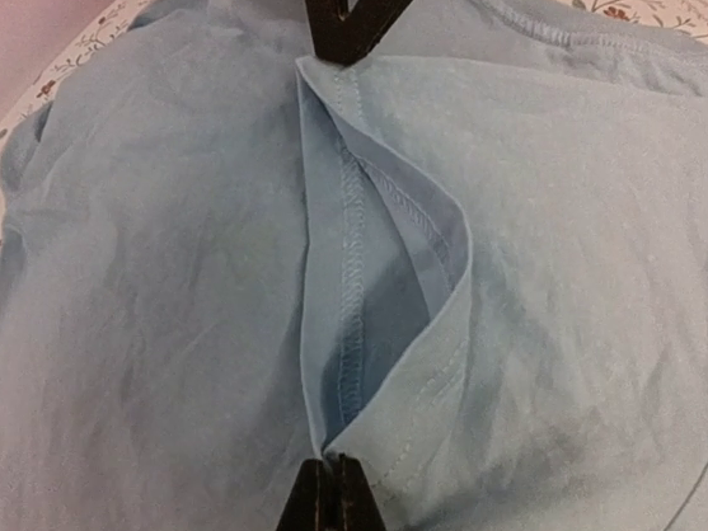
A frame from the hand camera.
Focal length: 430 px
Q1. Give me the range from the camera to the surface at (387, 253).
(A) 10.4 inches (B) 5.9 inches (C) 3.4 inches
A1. (B) 5.9 inches

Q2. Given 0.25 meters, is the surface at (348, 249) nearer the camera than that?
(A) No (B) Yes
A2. (B) Yes

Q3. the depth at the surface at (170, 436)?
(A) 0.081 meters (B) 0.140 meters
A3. (B) 0.140 meters

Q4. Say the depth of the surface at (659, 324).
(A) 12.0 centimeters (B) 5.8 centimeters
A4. (A) 12.0 centimeters

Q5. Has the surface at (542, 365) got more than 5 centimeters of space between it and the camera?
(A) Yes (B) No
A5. (A) Yes

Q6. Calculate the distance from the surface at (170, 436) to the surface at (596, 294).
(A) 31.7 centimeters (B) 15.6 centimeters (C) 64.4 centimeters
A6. (B) 15.6 centimeters

